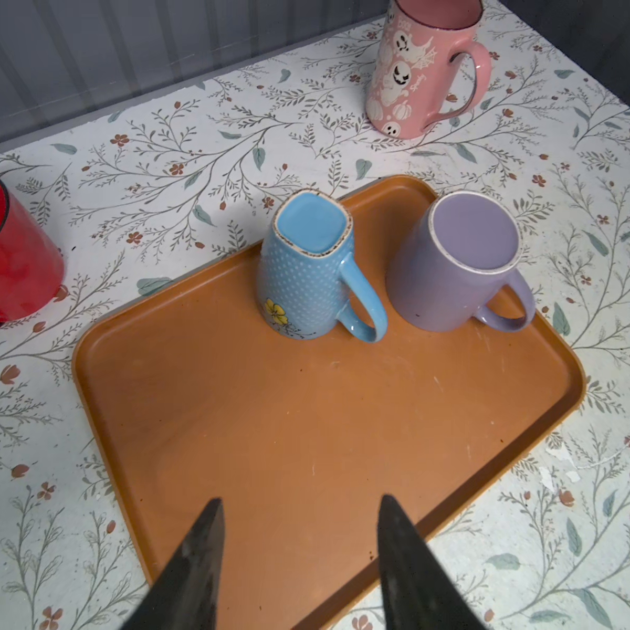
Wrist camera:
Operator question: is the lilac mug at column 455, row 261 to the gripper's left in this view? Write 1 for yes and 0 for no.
0

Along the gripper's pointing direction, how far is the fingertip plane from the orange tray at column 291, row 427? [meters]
0.158 meters.

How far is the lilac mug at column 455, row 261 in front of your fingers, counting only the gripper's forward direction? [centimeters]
18.1 centimeters.

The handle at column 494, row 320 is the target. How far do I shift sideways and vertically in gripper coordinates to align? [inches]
6.9 inches right; 2.2 inches down.

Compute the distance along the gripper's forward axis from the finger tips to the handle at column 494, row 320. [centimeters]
21.5 centimeters.

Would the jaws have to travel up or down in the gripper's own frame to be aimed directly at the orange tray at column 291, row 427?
Down.

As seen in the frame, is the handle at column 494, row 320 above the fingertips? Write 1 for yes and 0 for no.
1.

